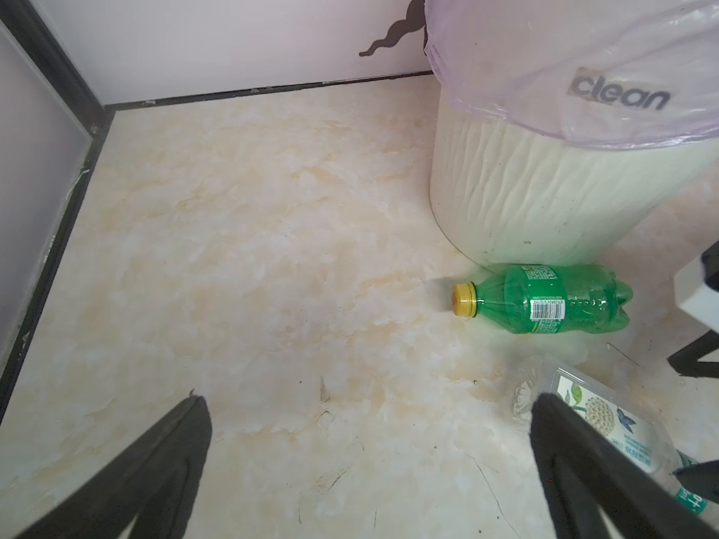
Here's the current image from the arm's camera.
> If the robot kept only the right half of the image, would the part of the cream ribbed bin near x=533, y=196 still be visible?
yes
> Measured horizontally, which side edge of the photo is a shorter distance from the cream ribbed bin near x=533, y=196: left or right?
right
> To extend this photo's scene beyond the yellow cap near x=464, y=300, continuing away from the gripper, should I add canvas on the left or right edge?
right
